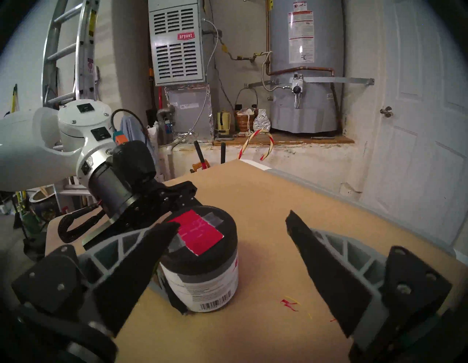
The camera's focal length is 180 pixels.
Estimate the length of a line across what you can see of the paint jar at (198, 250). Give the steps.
Real size ~ 10.0 cm
Opposite edges: (197, 206), (200, 312)
Size in the image = sqrt((200 - 197)**2 + (312 - 206)**2) = 106 px
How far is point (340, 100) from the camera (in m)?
1.405
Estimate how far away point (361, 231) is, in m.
0.244
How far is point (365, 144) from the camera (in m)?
1.221
